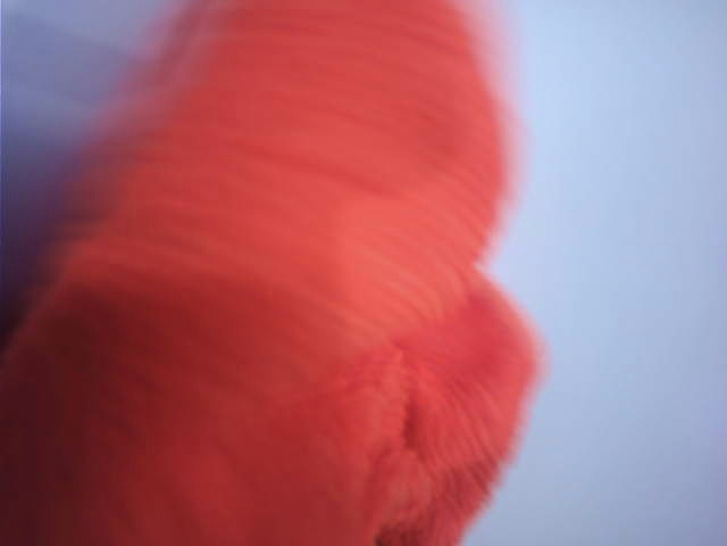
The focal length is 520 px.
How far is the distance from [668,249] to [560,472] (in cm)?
9.1

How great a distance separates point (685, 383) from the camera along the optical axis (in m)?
0.243

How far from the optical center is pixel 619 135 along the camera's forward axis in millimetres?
149

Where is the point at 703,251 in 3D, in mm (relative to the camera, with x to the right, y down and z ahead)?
(133, -8, 207)

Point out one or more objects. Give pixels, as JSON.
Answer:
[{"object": "rag", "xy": [307, 307]}]

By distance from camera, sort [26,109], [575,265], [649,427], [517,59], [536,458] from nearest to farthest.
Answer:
1. [26,109]
2. [517,59]
3. [575,265]
4. [536,458]
5. [649,427]

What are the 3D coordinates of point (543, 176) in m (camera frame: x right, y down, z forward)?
(0.045, -0.025, 0.135)

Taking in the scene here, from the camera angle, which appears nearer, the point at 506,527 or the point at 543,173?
the point at 543,173

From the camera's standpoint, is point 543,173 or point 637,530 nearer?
point 543,173

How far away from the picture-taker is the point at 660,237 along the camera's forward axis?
0.182 metres

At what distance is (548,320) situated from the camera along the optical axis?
0.509 ft

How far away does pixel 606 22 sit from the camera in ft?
0.436

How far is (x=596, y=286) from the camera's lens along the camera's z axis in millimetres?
166

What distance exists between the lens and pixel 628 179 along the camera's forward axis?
159 mm

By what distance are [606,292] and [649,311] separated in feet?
0.118

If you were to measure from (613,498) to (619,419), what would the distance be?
54 mm

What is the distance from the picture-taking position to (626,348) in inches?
7.58
